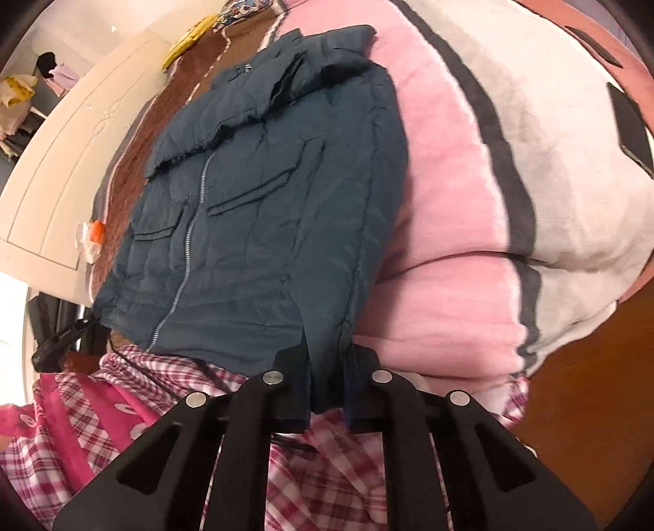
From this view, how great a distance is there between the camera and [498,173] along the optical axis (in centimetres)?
16.3

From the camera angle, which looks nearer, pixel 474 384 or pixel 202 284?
pixel 474 384

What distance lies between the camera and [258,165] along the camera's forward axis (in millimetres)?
254

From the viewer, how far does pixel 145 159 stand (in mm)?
585

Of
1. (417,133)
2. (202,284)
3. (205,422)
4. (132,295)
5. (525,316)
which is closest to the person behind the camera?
(205,422)

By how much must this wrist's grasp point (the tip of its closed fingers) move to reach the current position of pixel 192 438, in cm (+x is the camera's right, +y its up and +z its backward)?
(-3.4, -0.6, 8.4)

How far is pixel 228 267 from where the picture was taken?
23.9 centimetres

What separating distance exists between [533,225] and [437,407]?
168 millimetres

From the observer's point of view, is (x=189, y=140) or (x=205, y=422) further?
(x=189, y=140)

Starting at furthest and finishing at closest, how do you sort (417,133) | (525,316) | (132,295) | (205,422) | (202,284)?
(132,295) → (202,284) → (417,133) → (525,316) → (205,422)

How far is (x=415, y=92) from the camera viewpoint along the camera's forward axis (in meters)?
0.220

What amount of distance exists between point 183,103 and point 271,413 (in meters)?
0.926

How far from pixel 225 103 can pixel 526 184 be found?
40.6 cm

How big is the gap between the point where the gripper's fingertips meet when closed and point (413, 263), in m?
0.097

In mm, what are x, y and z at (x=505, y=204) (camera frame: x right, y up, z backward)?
(140, 49, -155)

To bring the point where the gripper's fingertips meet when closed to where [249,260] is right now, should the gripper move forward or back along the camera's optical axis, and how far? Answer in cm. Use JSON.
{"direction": "forward", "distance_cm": 9.9}

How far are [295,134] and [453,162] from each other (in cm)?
16.5

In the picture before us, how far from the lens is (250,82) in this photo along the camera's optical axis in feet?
0.936

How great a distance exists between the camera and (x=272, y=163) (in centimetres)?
24.6

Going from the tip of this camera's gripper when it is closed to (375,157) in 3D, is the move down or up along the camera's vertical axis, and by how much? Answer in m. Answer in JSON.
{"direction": "up", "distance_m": 0.126}

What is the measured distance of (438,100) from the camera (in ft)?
0.670

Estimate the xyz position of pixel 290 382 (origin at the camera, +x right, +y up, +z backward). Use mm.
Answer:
(-12, -37, -76)

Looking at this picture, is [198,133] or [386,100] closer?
[386,100]

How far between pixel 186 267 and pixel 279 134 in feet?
0.638

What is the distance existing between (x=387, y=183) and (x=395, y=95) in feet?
0.449

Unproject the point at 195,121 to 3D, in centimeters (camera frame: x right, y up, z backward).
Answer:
(-22.3, 25.2, -33.8)

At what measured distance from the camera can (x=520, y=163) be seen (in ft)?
0.511
